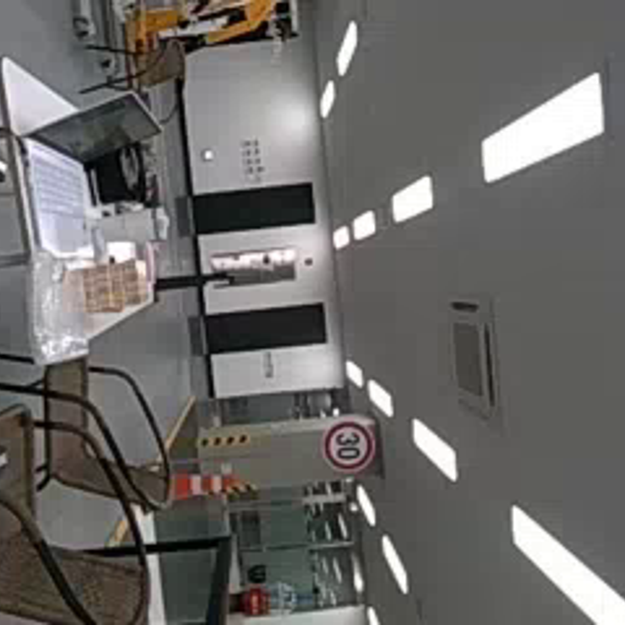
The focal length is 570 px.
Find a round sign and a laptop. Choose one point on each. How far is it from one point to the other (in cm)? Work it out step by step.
Round sign: pixel (347, 438), depth ≈ 488.8 cm
Laptop: pixel (115, 123), depth ≈ 123.1 cm
Difference across the image ≈ 190.6 cm
Depth difference = 488.8 − 123.1 = 365.7 cm
Distance = √(difference across the image² + depth difference²) = √(190.6² + 365.7²) = 412.4 cm
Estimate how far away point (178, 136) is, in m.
8.882
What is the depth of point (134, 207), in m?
1.668
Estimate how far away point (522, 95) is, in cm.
317.6
